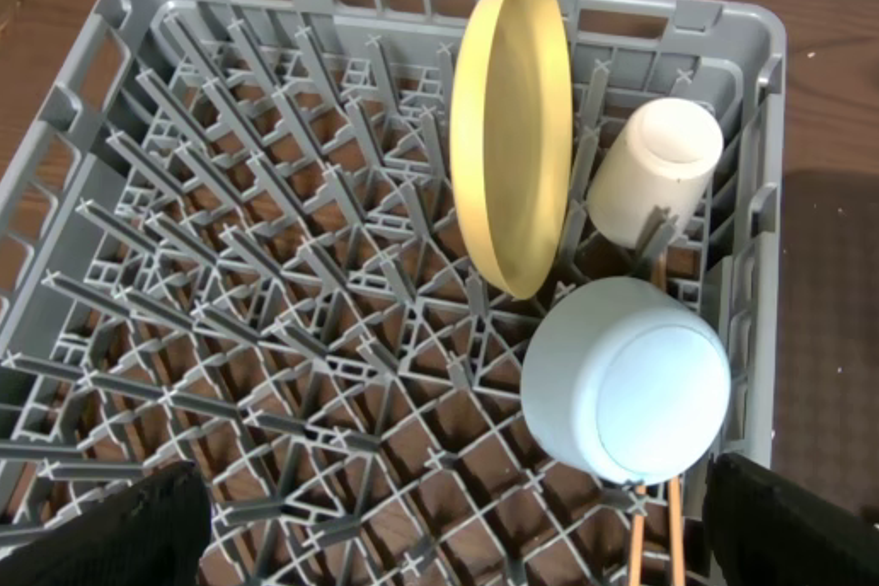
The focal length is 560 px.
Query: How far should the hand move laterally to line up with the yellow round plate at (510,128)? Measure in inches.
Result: right 1.5 inches
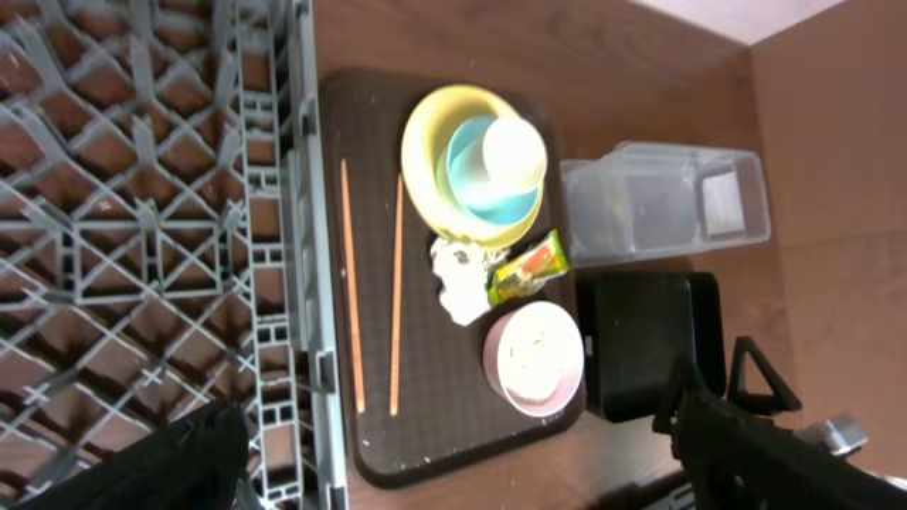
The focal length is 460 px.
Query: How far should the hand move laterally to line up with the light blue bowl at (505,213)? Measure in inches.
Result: right 2.0 inches
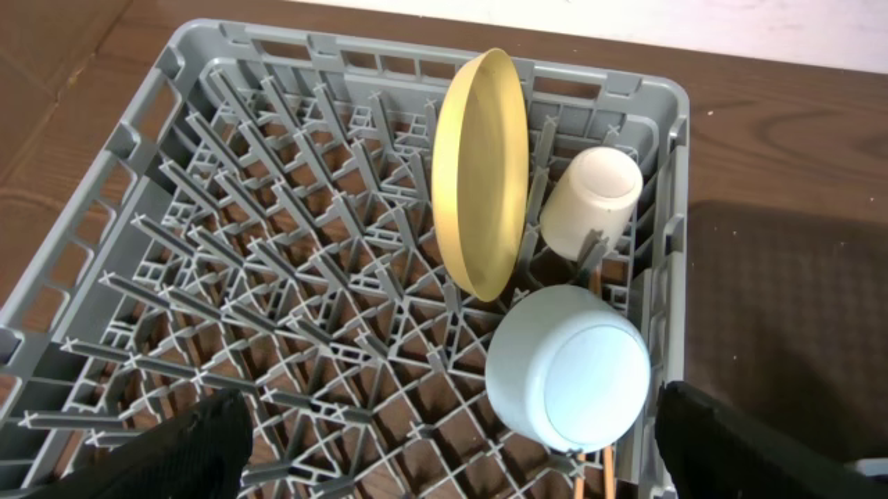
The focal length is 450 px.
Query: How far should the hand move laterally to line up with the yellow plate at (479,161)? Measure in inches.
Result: right 1.0 inches
